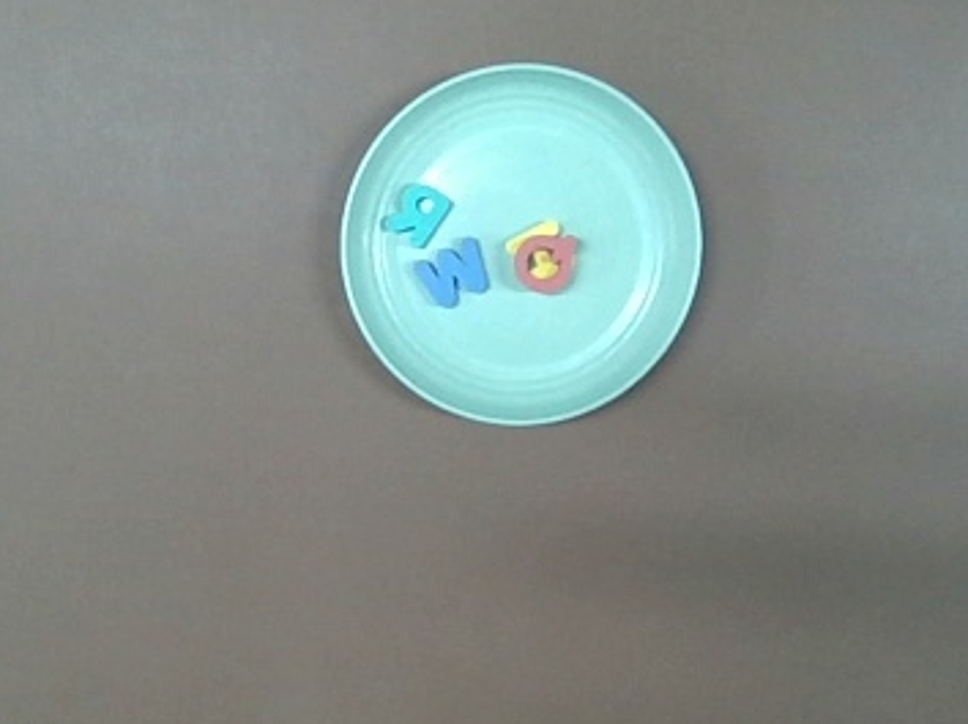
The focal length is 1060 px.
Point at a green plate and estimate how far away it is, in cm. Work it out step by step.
Pixel: (523, 143)
Endpoints: (522, 64), (522, 424)
Size in pixels = 424 − 64 = 360 px
Real size ≈ 20.1 cm
Distance = focal length × real size / size in pixels = 1060 × 20.1 / 360 = 59.2 cm
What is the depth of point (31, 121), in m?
0.620
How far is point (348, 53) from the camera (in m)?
0.605
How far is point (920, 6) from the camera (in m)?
0.585
